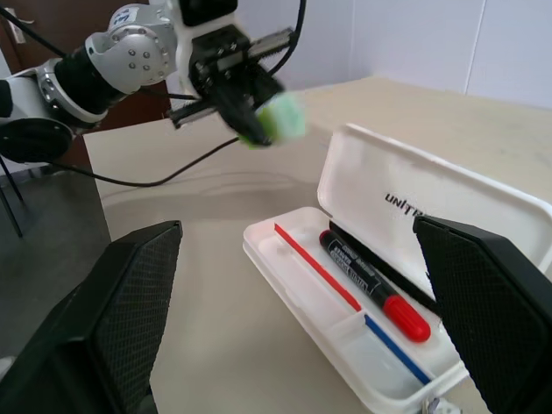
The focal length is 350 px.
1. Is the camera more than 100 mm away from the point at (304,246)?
yes
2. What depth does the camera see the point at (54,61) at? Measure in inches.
12.2 in, roughly.
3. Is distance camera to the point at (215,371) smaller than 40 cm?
yes
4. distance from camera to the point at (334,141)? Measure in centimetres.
Estimated at 31.5 cm.
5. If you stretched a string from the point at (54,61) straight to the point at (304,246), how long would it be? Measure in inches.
~11.1 in
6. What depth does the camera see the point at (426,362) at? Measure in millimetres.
Its depth is about 214 mm.
